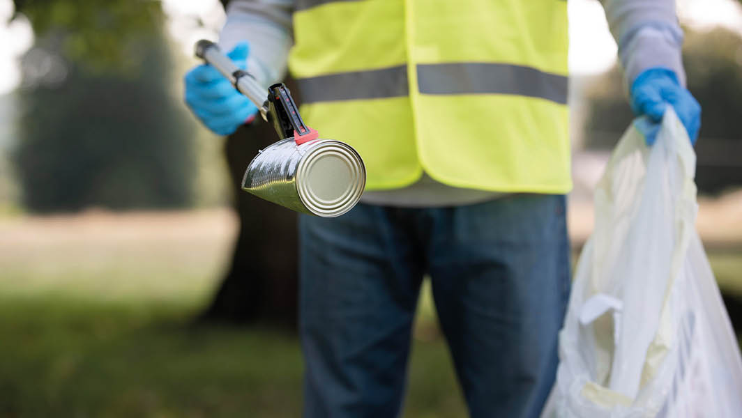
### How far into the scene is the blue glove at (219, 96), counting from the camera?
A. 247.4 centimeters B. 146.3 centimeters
B.

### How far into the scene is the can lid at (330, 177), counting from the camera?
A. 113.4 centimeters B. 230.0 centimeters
A.

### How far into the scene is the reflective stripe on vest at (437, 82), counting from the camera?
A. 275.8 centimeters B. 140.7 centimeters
B.

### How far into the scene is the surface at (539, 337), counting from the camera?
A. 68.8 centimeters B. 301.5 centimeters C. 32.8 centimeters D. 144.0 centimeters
D.

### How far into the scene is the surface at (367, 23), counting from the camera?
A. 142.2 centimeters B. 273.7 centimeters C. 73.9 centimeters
A.

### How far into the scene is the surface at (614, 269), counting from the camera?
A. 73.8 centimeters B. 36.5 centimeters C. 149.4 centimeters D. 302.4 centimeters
C.

